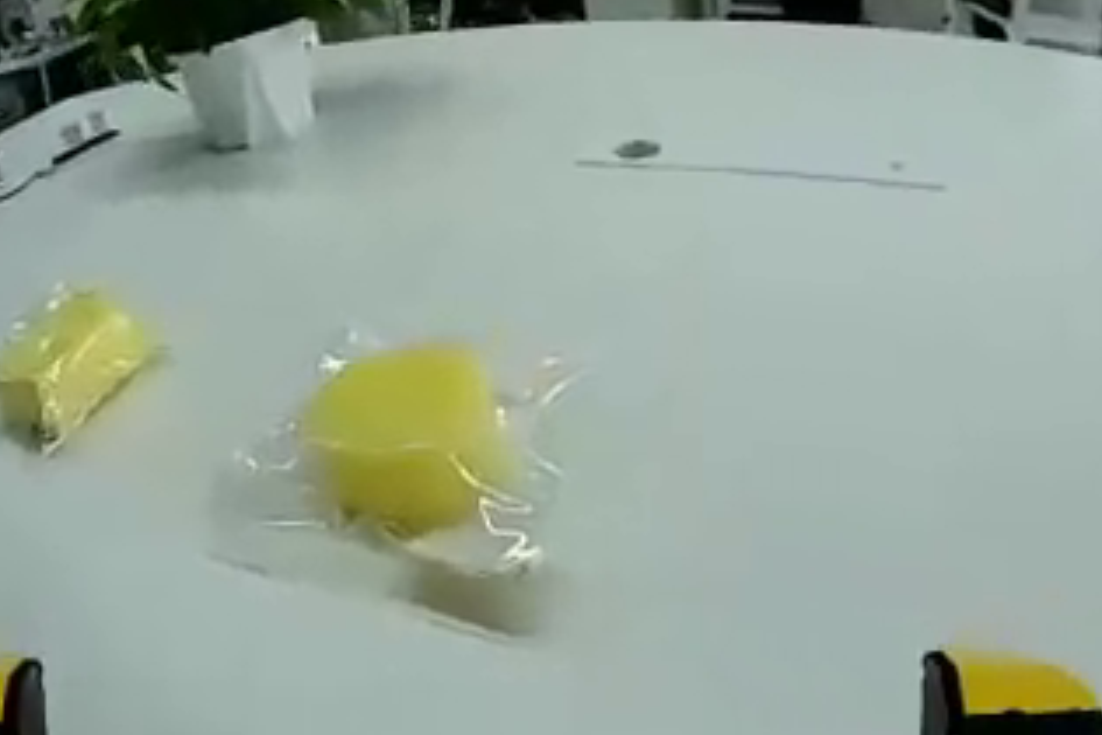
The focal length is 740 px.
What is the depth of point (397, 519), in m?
0.288
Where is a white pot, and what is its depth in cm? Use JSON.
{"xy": [250, 92], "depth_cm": 74.4}
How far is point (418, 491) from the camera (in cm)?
27.9
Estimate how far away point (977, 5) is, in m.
1.976
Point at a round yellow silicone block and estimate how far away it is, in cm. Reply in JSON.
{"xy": [404, 435], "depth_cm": 27.9}
